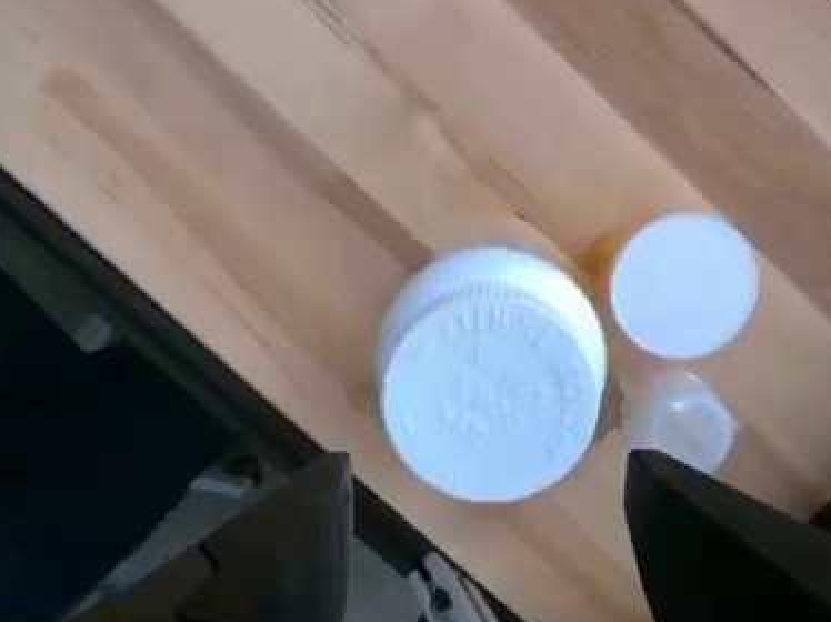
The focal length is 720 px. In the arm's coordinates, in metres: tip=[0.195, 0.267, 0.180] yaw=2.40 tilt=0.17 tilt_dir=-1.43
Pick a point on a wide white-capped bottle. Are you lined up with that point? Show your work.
Wide white-capped bottle: pixel (489, 403)
Spot straight below the gripper: (514, 372)
Offset right in the picture ≈ -0.005 m
Offset up in the picture ≈ -0.008 m
Picture right, in the arm's axes = (cos(yaw), sin(yaw)) = (cos(2.40), sin(2.40)) = (-0.737, 0.675)
Picture up, in the arm's axes = (-sin(yaw), cos(yaw)) = (-0.675, -0.737)
Move = offset right × picture right + offset up × picture up = -0.005 × (-0.737, 0.675) + (-0.008) × (-0.675, -0.737) = (0.009, 0.003) m
Target = tip + move = (0.195, 0.267) + (0.009, 0.003) = (0.204, 0.270) m
Length of the move = √(0.009² + 0.003²) = 0.009 m
Lined up (within 0.02 m)? 0.009 < 0.02, so yes
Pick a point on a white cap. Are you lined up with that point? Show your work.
White cap: pixel (683, 287)
Spot straight below the gripper: (514, 372)
Offset right in the picture ≈ 0.051 m
Offset up in the picture ≈ 0.010 m
Picture right, in the arm's axes = (cos(yaw), sin(yaw)) = (cos(2.40), sin(2.40)) = (-0.737, 0.675)
Picture up, in the arm's axes = (-sin(yaw), cos(yaw)) = (-0.675, -0.737)
Move = offset right × picture right + offset up × picture up = 0.051 × (-0.737, 0.675) + 0.010 × (-0.675, -0.737) = (-0.044, 0.027) m
Target = tip + move = (0.195, 0.267) + (-0.044, 0.027) = (0.151, 0.294) m
Length of the move = √((-0.044)² + 0.027²) = 0.052 m
Lined up (within 0.02 m)? 0.052 ≥ 0.02, so no
